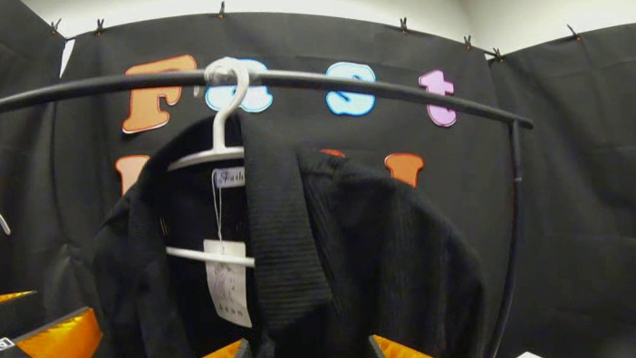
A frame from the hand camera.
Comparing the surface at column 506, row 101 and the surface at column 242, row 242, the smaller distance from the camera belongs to the surface at column 242, row 242.
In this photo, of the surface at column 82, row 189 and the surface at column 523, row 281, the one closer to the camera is the surface at column 82, row 189.
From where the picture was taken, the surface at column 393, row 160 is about 42.6 inches away.
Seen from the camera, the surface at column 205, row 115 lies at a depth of 37.6 inches.
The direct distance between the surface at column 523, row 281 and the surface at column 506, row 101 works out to 42.3 inches.
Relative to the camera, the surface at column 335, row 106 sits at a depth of 42.4 inches.
